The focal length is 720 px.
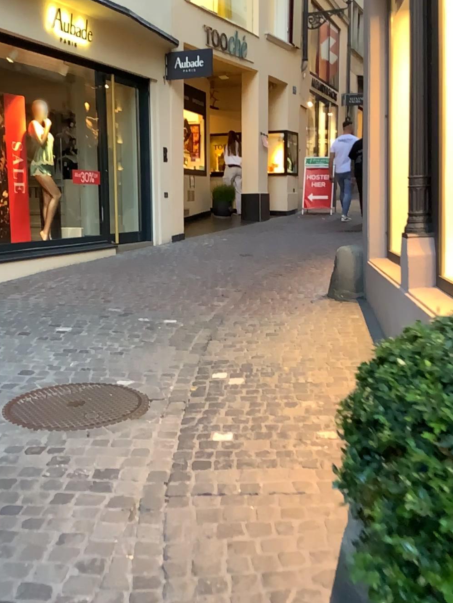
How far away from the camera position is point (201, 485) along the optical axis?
281cm

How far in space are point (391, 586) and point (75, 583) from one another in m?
1.50

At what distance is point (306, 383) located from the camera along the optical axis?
3997 millimetres

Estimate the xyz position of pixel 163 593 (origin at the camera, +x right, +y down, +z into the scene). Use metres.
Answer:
(-0.18, 0.84, 2.12)

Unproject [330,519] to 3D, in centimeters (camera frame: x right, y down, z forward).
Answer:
(36, 74, 251)

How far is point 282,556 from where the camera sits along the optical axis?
2293 mm

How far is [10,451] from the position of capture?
311 cm

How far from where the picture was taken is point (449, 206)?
12.1 ft

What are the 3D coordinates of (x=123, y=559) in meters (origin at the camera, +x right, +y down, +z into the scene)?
(-0.32, 0.81, 2.30)

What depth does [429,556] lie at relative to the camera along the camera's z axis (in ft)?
2.80

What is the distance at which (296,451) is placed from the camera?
3101 mm

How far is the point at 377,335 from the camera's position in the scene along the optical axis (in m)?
4.93

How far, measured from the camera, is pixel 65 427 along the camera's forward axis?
3.40 m

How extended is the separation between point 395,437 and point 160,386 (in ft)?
10.3
